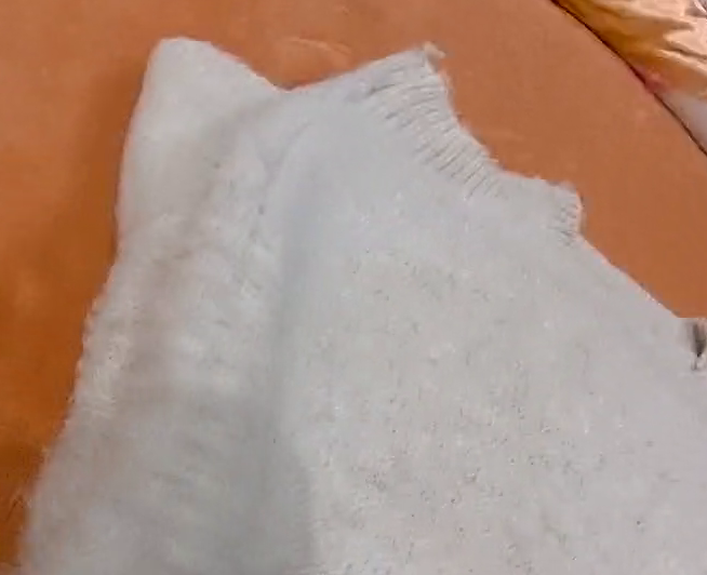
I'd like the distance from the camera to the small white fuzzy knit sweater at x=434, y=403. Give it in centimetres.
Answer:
Maybe 18.9 cm.
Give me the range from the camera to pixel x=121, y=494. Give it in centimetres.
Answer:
Somewhere near 10.6 cm.
